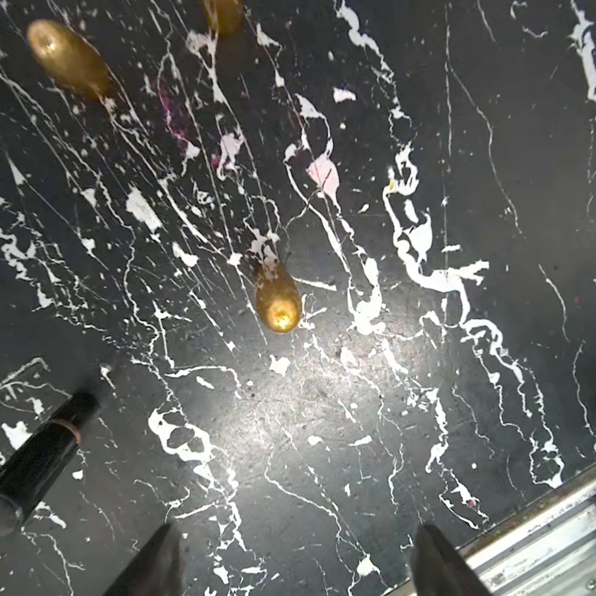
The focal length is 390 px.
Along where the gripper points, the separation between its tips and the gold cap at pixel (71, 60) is 0.112 metres.
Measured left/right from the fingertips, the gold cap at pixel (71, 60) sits 0.088 metres to the left.
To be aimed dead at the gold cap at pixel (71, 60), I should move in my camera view up.
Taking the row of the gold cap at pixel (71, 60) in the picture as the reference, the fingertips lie below it.
